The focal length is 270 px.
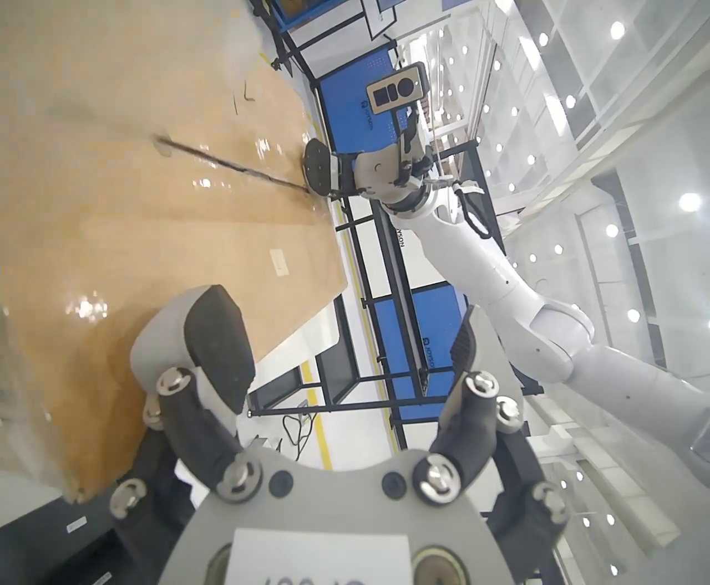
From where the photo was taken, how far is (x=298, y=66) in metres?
2.98

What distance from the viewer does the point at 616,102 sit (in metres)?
2.92

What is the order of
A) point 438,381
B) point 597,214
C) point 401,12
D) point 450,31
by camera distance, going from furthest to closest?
1. point 597,214
2. point 450,31
3. point 401,12
4. point 438,381

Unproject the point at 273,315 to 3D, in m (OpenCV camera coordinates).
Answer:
(-0.045, 0.013, 0.183)

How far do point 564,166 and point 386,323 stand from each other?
3277 millimetres

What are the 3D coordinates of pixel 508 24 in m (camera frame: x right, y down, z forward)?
(2.186, -3.517, 3.078)

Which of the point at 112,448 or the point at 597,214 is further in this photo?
the point at 597,214

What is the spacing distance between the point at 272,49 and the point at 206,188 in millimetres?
3219

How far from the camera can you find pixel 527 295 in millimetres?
403

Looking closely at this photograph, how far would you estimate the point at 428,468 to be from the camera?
5.5cm

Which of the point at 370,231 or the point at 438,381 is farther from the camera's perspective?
the point at 370,231

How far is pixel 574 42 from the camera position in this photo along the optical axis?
2.85 m

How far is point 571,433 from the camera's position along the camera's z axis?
3.80 meters

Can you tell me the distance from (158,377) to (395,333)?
118.07 inches

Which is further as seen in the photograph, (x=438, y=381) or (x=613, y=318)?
(x=613, y=318)

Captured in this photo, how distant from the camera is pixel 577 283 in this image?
4188 millimetres

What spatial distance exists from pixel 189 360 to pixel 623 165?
17.688 ft

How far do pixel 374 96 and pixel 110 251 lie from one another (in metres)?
0.33

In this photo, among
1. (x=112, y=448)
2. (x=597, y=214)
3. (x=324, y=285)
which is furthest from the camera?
(x=597, y=214)

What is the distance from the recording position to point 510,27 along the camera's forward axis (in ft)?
10.06

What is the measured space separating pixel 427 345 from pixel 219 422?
10.128 ft

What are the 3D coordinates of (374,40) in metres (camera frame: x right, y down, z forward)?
(0.404, -2.976, 2.916)

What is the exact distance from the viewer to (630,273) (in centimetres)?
361.9
